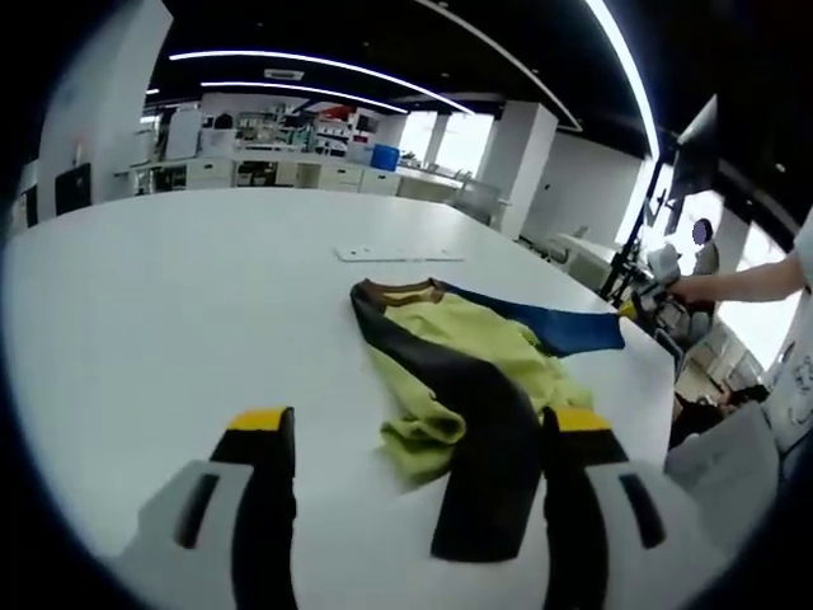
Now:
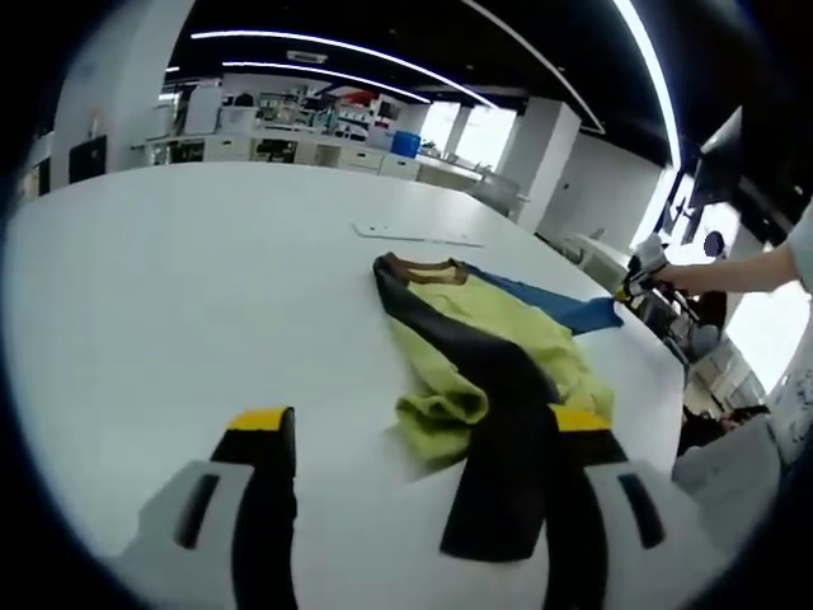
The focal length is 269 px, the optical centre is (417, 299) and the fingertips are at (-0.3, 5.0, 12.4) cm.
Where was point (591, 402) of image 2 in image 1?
[567, 408]
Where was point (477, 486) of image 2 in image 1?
[461, 495]
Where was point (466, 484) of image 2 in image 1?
[451, 494]
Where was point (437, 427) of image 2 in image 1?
[421, 446]
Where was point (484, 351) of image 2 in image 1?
[458, 374]
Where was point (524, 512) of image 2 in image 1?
[508, 518]
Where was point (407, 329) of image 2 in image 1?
[385, 356]
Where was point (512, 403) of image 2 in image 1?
[486, 420]
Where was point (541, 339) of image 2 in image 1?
[516, 353]
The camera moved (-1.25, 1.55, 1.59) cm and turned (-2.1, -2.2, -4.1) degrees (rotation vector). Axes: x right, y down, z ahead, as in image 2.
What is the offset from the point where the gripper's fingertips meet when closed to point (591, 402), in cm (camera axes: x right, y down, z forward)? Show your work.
Match in image 1: (567, 408)
Lens distortion: too large to triangulate
Depth ~ 20.4 cm
Right of the camera ~ 16.7 cm
Down from the camera ~ 9.9 cm
From the fingertips = (right, down, depth) - fingertips = (16.7, 9.9, 20.4) - (-0.3, 5.0, 12.4) = (17.0, 4.9, 8.0) cm
Between the fingers? no
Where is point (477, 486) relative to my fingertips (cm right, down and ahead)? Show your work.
Match in image 1: (461, 495)
Lens distortion: too large to triangulate
Depth ~ 14.0 cm
Right of the camera ~ 3.8 cm
Down from the camera ~ 12.1 cm
From the fingertips = (right, down, depth) - fingertips = (3.8, 12.1, 14.0) - (-0.3, 5.0, 12.4) = (4.1, 7.1, 1.6) cm
Between the fingers? no
